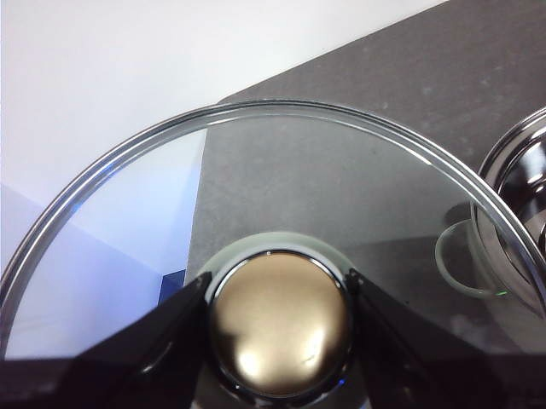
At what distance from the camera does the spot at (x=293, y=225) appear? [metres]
0.610 m

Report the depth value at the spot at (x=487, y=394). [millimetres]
56 mm

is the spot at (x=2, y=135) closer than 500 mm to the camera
no

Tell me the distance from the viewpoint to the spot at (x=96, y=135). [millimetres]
932 mm

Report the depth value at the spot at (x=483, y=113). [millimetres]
556 mm

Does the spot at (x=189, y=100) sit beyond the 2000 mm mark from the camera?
no

